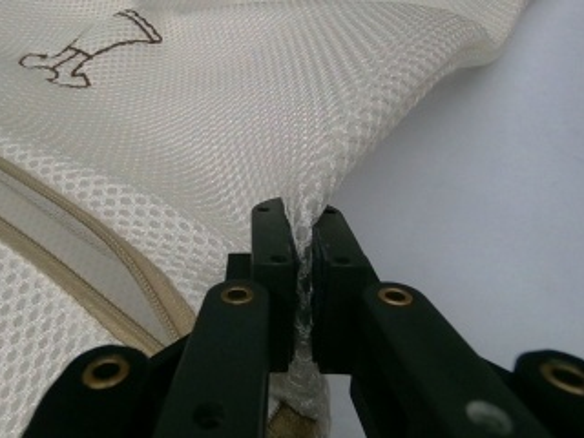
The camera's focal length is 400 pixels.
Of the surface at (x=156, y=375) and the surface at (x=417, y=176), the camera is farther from the surface at (x=417, y=176).
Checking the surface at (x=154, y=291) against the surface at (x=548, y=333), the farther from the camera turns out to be the surface at (x=548, y=333).
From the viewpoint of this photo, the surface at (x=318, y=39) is 19 centimeters away.
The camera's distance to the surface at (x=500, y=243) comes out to 18 centimeters.
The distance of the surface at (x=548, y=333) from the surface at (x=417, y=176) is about 8 centimeters.
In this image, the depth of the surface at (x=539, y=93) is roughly 23 centimeters.
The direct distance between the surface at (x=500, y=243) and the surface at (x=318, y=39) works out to 12 centimeters.
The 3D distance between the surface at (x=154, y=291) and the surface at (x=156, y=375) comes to 4 centimeters.
